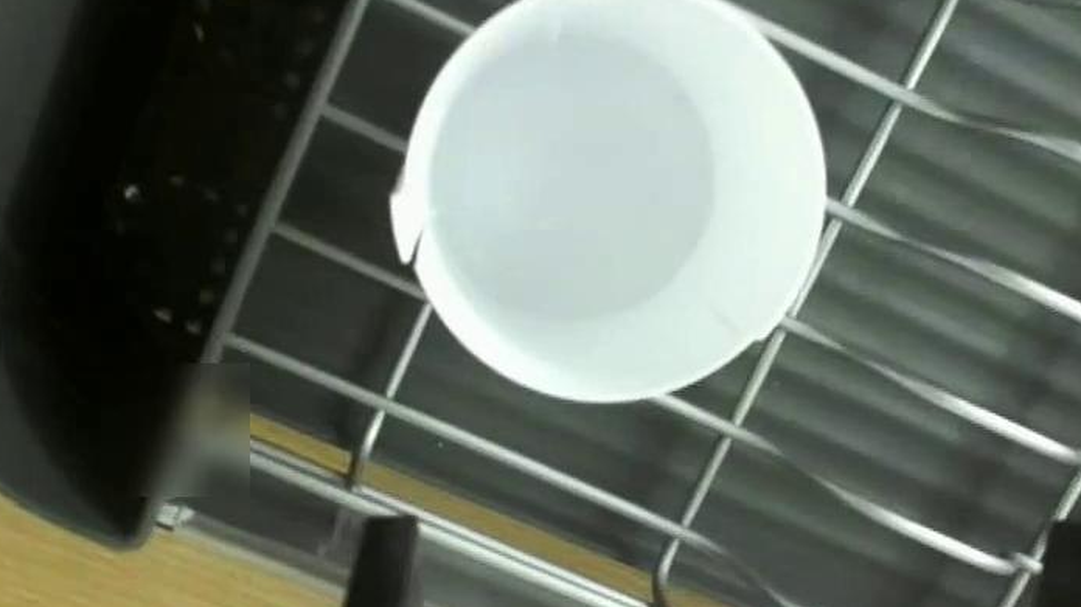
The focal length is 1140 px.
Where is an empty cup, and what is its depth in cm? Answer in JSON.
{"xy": [617, 191], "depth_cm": 26.3}
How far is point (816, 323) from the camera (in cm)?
30.3
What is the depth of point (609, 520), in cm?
30.8
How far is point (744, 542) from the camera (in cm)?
31.6
